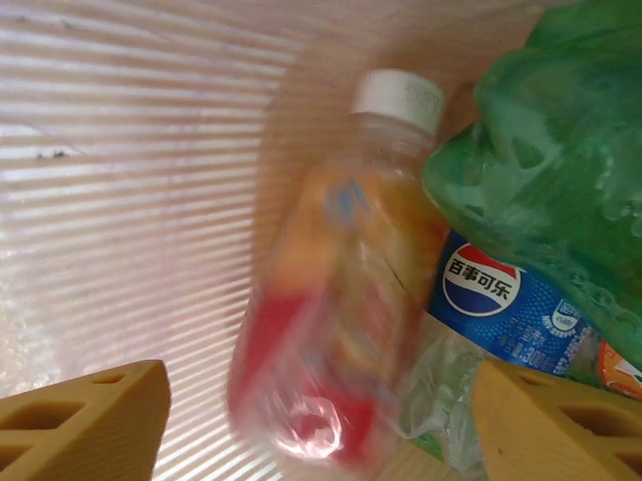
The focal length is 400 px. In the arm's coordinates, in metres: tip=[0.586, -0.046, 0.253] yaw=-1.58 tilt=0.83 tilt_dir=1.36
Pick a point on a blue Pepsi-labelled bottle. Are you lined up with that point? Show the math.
Blue Pepsi-labelled bottle: pixel (497, 301)
Spot straight below the gripper: (470, 290)
Offset right in the picture: about 0.009 m
Offset up in the picture: about -0.001 m
Picture right, in the arm's axes = (cos(yaw), sin(yaw)) = (cos(-1.58), sin(-1.58)) = (-0.009, -1.000)
Picture up, in the arm's axes = (-sin(yaw), cos(yaw)) = (1.000, -0.009)
Move = offset right * picture right + offset up * picture up = 0.009 * (-0.009, -1.000) + (-0.001) * (1.000, -0.009) = (-0.001, -0.009) m
New position = tip + move = (0.586, -0.046) + (-0.001, -0.009) = (0.585, -0.055) m
Distance to move = sqrt((-0.001)^2 + (-0.009)^2) = 0.009 m
Lined up (within 0.02 m)? 0.009 < 0.02, so yes
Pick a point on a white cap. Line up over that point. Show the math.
White cap: pixel (399, 98)
Spot straight below the gripper: (470, 290)
Offset right in the picture: about -0.023 m
Offset up in the picture: about 0.065 m
Picture right, in the arm's axes = (cos(yaw), sin(yaw)) = (cos(-1.58), sin(-1.58)) = (-0.009, -1.000)
Picture up, in the arm's axes = (-sin(yaw), cos(yaw)) = (1.000, -0.009)
Move = offset right * picture right + offset up * picture up = -0.023 * (-0.009, -1.000) + 0.065 * (1.000, -0.009) = (0.065, 0.022) m
New position = tip + move = (0.586, -0.046) + (0.065, 0.022) = (0.651, -0.024) m
Distance to move = sqrt(0.065^2 + 0.022^2) = 0.069 m
Already lined up (within 0.02 m)? 0.069 >= 0.02, so no
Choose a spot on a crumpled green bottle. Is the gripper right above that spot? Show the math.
Crumpled green bottle: pixel (552, 150)
Spot straight below the gripper: (470, 290)
Offset right in the picture: about 0.028 m
Offset up in the picture: about 0.053 m
Picture right, in the arm's axes = (cos(yaw), sin(yaw)) = (cos(-1.58), sin(-1.58)) = (-0.009, -1.000)
Picture up, in the arm's axes = (-sin(yaw), cos(yaw)) = (1.000, -0.009)
Move = offset right * picture right + offset up * picture up = 0.028 * (-0.009, -1.000) + 0.053 * (1.000, -0.009) = (0.053, -0.028) m
New position = tip + move = (0.586, -0.046) + (0.053, -0.028) = (0.639, -0.074) m
Distance to move = sqrt(0.053^2 + (-0.028)^2) = 0.060 m
Lined up (within 0.02 m)? 0.060 >= 0.02, so no
